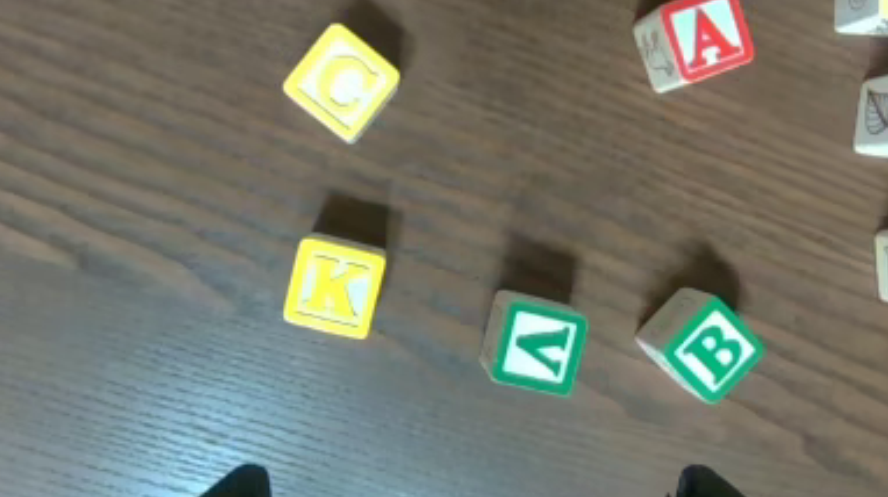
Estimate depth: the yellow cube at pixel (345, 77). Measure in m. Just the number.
0.258
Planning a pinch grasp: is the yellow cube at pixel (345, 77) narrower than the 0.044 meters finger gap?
Yes.
